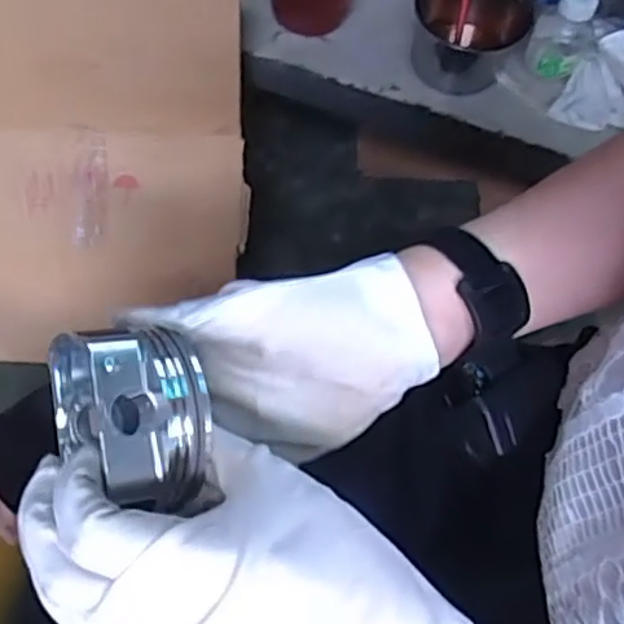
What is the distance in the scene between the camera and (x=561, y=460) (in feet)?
1.12

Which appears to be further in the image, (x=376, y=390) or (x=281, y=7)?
(x=281, y=7)

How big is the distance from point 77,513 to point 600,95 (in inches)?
34.30

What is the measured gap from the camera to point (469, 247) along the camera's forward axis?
375 mm

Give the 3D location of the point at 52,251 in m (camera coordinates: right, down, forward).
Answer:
(-0.367, -0.084, 1.040)

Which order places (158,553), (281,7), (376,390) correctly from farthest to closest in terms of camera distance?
(281,7), (376,390), (158,553)

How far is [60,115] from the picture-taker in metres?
0.94

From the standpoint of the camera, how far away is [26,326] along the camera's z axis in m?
1.08

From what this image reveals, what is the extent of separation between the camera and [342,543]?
260 mm

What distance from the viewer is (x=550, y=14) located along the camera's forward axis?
0.94 m

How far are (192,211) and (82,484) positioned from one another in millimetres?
819

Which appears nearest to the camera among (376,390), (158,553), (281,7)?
(158,553)

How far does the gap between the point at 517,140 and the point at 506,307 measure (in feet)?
2.02

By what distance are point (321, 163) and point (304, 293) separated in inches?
42.63

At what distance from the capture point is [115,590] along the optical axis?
9.60 inches

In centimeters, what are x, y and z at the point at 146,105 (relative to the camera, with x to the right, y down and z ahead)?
(-21.0, -25.8, 94.3)

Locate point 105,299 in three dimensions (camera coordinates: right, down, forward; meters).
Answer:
(-0.304, -0.017, 1.087)

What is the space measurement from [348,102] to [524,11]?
23.8 centimetres

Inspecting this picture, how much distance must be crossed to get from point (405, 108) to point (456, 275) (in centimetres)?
65.5

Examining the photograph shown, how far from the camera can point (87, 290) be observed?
107.7 cm

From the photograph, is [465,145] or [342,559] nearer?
[342,559]

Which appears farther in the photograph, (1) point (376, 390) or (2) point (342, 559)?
(1) point (376, 390)

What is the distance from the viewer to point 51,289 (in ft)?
3.48
